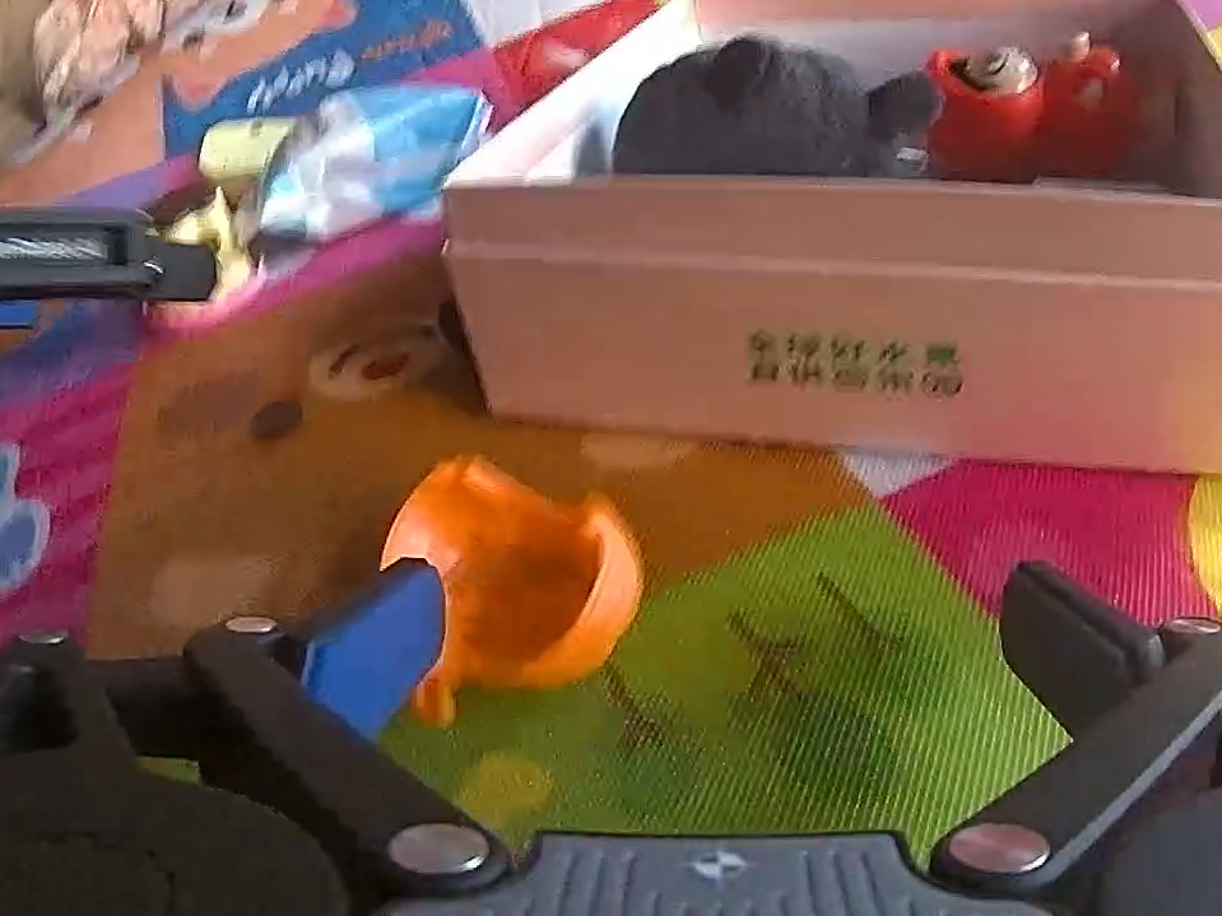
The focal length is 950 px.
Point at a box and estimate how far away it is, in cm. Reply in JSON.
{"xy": [1085, 326], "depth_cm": 18.9}
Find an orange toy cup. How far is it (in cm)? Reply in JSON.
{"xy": [539, 556], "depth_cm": 18.5}
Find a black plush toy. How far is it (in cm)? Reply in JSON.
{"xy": [752, 102], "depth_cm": 25.7}
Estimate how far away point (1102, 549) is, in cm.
18.8
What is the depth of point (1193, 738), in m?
0.067
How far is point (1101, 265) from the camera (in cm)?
18.1
